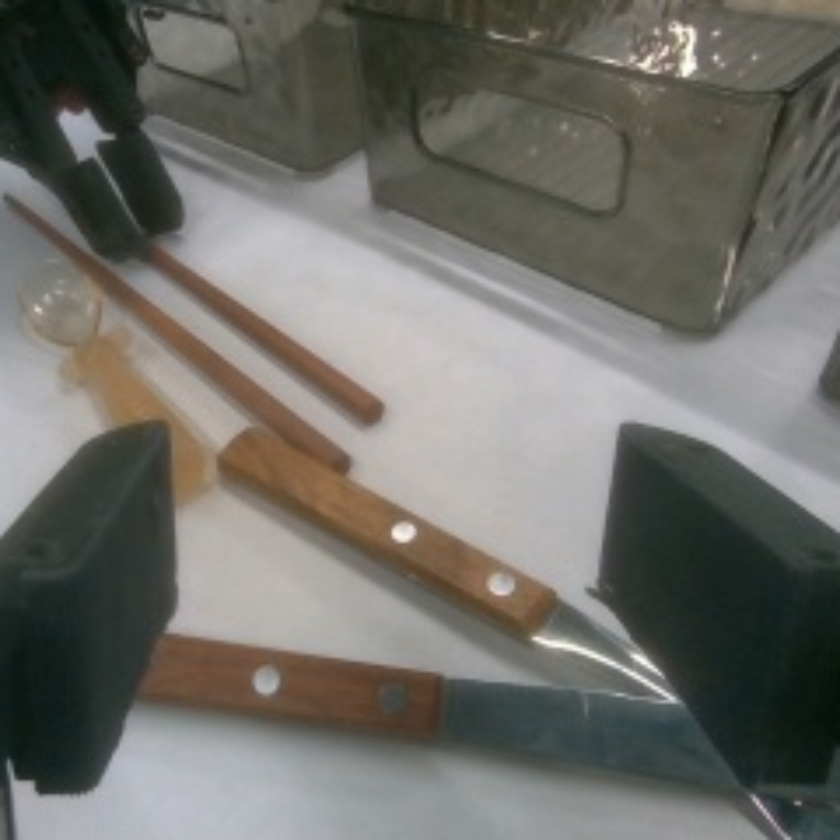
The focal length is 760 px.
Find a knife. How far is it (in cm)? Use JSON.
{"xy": [323, 498], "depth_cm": 19.8}
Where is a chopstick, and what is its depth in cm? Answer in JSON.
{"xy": [267, 411], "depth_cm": 23.5}
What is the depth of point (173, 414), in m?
0.235
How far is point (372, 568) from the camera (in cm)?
19.2
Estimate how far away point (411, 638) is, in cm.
17.7
